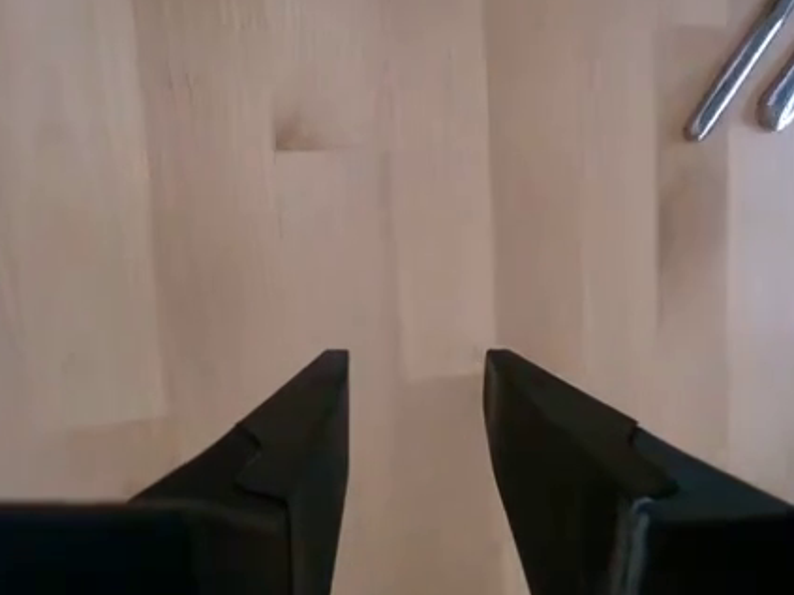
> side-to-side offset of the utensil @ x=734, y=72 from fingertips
17.7 cm to the right
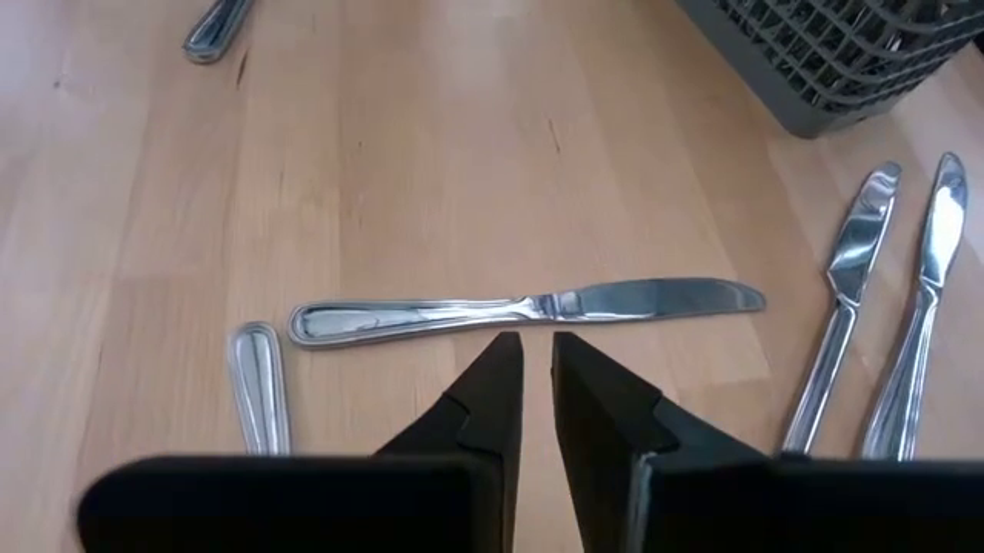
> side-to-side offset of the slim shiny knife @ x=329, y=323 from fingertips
7.7 cm to the left
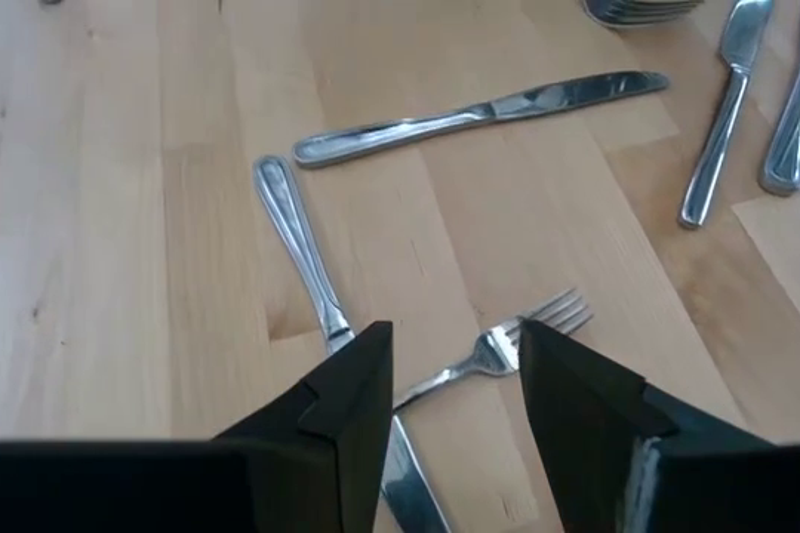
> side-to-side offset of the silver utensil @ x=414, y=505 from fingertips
1.0 cm to the left
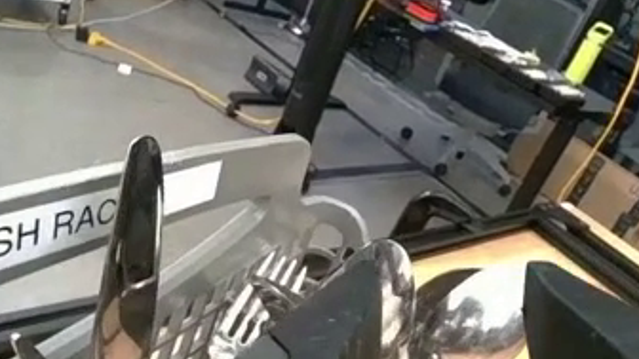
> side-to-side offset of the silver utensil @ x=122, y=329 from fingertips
6.7 cm to the left
